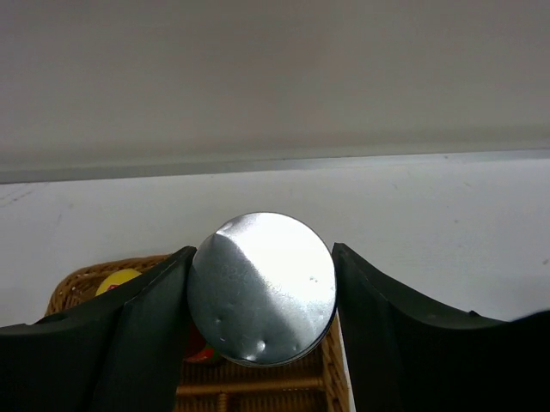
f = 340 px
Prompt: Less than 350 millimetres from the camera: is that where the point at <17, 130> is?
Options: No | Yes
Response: No

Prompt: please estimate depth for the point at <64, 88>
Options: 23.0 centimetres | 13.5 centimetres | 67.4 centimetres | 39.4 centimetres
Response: 39.4 centimetres

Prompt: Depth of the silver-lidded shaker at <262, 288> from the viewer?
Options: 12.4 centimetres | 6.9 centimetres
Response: 12.4 centimetres

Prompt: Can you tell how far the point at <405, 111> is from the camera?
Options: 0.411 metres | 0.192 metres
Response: 0.411 metres

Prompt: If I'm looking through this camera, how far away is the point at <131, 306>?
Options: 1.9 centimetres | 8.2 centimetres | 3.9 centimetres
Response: 8.2 centimetres

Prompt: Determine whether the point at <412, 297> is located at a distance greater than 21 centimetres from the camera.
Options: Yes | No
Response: No

